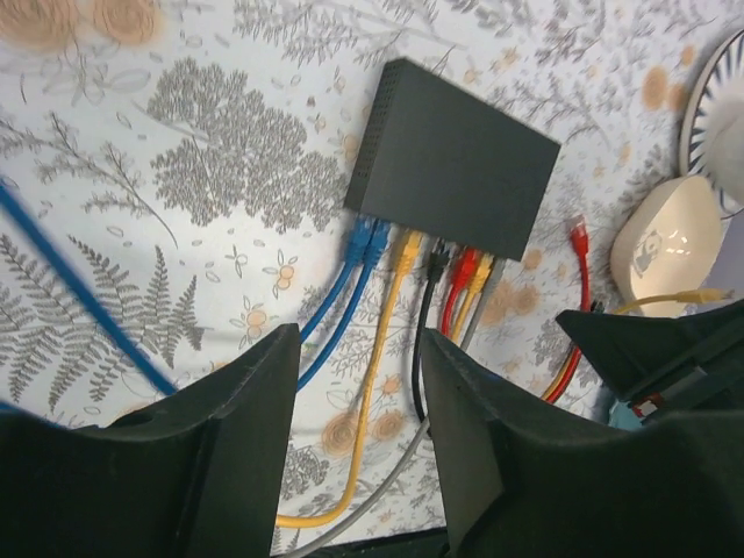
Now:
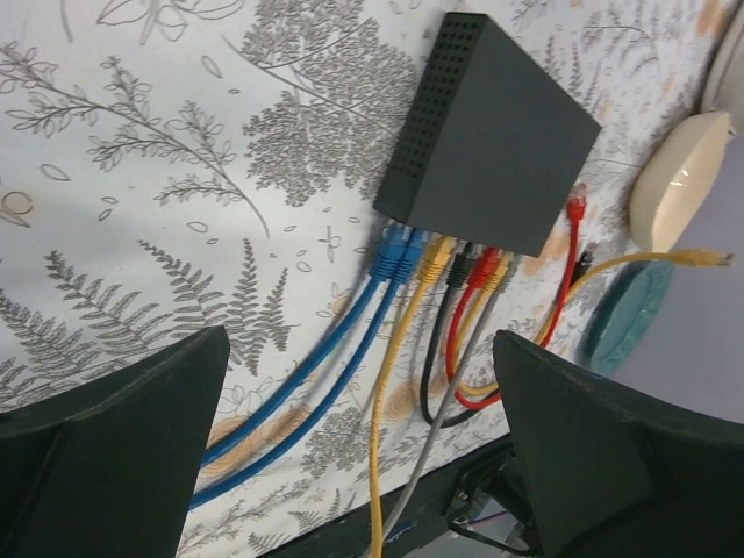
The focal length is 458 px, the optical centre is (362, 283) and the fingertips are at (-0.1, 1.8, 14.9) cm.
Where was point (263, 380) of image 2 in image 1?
[180, 374]
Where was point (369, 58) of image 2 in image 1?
[257, 118]
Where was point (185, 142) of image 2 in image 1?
[104, 169]
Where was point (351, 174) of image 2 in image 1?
[251, 205]
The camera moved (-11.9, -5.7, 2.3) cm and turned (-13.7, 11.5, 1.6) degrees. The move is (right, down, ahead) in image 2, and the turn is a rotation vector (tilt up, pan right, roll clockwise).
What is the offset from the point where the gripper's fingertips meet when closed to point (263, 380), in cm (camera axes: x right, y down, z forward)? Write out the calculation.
In image 1: (180, 374)
Lens distortion: small
With the camera's turn undone = (180, 374) rotated by (13.7, -11.5, -1.6) degrees = (69, 274)
Shift in x = 69 − 263 = -194 px
Pixels from centre = 69 − 362 = -293 px
Depth = (focal length × move right − pixels from centre × move ahead) ÷ shift = (458 × (-11.9) − (-293) × 2.3) ÷ (-194) = (-5450.2 − (-673.9)) ÷ (-194) = -4776.3 ÷ (-194) = 24.6 cm
Right of the camera = (x − centre x) × depth ÷ focal length = (263 − 362) × 24.6 ÷ 458 = -5.3 cm
Down from the camera = (y − centre y) × depth ÷ focal length = (380 − 283) × 24.6 ÷ 458 = 5.2 cm
Offset = (right, down, depth) − fingertips = (-5.3, 5.2, 24.6) − (-0.1, 1.8, 14.9) = (-5.2, 3.4, 9.7) cm
Between the fingers? no
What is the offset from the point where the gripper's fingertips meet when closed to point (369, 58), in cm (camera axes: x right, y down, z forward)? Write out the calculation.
In image 1: (257, 118)
Lens distortion: small
With the camera's turn undone = (257, 118) rotated by (13.7, -11.5, -1.6) degrees = (124, -35)
Shift in x = 124 − 369 = -245 px
Pixels from centre = 124 − 362 = -238 px
Depth = (focal length × move right − pixels from centre × move ahead) ÷ shift = (458 × (-11.9) − (-238) × 2.3) ÷ (-245) = (-5450.2 − (-547.4)) ÷ (-245) = -4902.8 ÷ (-245) = 20.0 cm
Right of the camera = (x − centre x) × depth ÷ focal length = (369 − 362) × 20.0 ÷ 458 = 0.3 cm
Down from the camera = (y − centre y) × depth ÷ focal length = (58 − 283) × 20.0 ÷ 458 = -9.8 cm
Offset = (right, down, depth) − fingertips = (0.3, -9.8, 20.0) − (-0.1, 1.8, 14.9) = (0.4, -11.6, 5.1) cm
Between the fingers? no
